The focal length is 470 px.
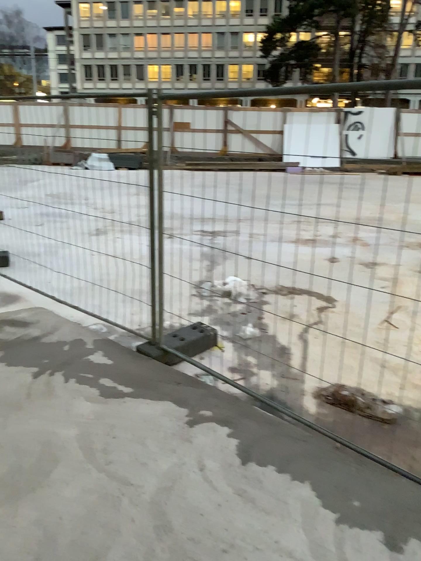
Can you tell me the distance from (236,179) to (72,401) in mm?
1672

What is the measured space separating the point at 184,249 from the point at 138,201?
1.88 ft

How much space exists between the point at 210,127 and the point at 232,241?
2.30 feet

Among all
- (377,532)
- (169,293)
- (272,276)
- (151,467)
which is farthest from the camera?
(169,293)

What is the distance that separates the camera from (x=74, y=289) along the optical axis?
14.0 feet

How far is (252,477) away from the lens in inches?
85.9

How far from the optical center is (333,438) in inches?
97.6

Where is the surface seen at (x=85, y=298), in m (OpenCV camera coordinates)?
(-1.12, 0.21, 4.19)

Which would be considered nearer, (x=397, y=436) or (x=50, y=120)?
(x=397, y=436)

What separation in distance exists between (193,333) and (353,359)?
1.28 metres

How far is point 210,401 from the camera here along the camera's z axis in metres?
2.85

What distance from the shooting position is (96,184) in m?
3.72

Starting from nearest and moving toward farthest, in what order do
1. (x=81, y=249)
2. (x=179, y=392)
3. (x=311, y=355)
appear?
(x=179, y=392), (x=311, y=355), (x=81, y=249)

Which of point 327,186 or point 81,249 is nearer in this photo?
point 327,186

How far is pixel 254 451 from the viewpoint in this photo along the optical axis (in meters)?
2.37

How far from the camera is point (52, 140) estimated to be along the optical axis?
395 centimetres

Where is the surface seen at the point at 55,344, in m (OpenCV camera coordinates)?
(-1.23, 0.56, 3.71)

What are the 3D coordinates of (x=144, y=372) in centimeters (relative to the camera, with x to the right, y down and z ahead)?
(-45, 69, 325)

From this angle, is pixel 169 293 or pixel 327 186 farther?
pixel 169 293

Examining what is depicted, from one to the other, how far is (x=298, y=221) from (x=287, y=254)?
0.66 feet

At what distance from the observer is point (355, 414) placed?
2938 millimetres

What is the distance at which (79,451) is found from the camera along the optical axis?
237 centimetres

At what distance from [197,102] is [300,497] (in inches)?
88.9
